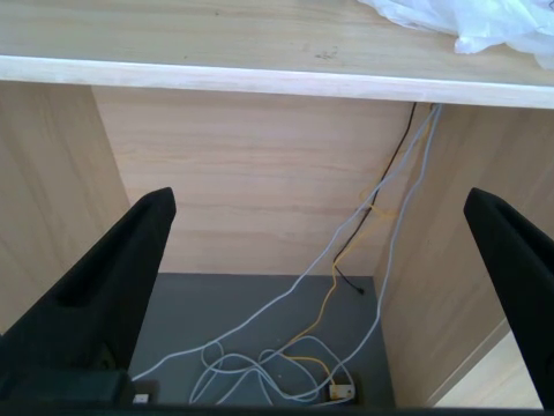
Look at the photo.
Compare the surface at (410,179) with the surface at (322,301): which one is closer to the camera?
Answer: the surface at (410,179)
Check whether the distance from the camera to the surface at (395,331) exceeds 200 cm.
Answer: no
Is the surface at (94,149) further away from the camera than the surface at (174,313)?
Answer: no
